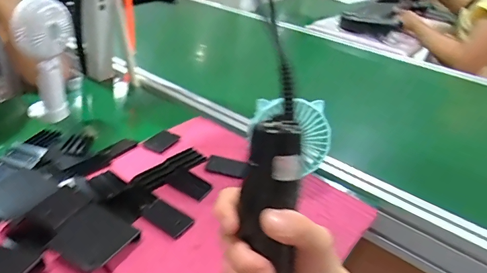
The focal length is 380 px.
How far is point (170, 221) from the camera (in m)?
0.45
